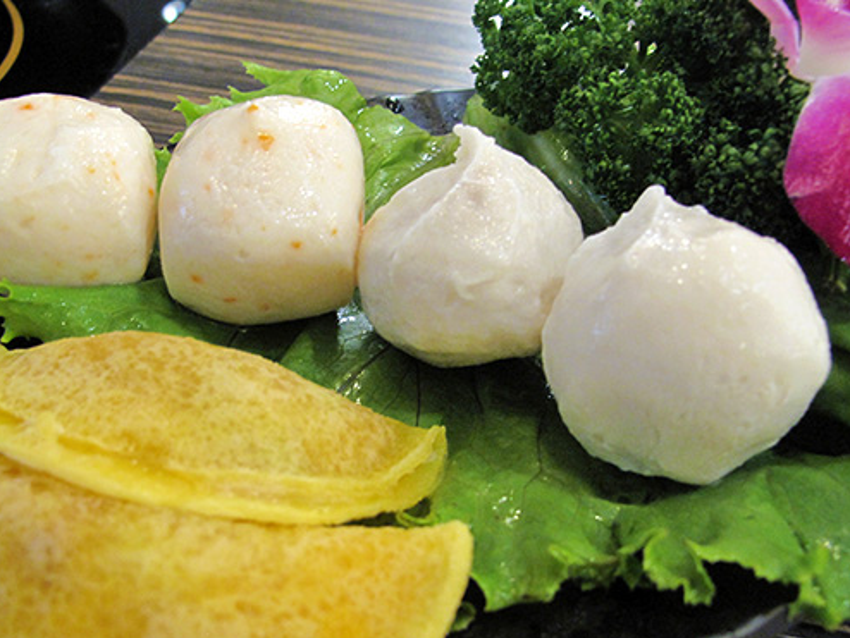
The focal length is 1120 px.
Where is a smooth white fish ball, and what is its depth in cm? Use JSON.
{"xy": [682, 343], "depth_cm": 14.6}
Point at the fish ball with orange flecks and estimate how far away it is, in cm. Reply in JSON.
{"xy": [264, 212], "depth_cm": 17.3}
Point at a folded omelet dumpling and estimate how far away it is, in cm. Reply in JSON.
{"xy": [193, 429], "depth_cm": 14.4}
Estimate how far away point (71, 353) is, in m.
0.155
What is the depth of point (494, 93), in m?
0.201
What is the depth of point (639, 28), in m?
0.188
